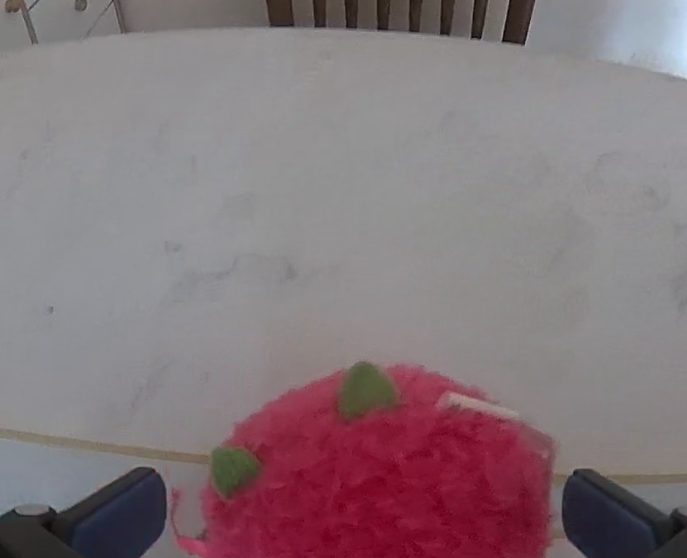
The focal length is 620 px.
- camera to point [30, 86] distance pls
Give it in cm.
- 38.2 cm.
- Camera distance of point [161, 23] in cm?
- 107.4 cm.
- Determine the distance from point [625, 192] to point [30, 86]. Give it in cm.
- 39.0 cm.
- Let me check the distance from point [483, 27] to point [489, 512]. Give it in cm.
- 95.9 cm.
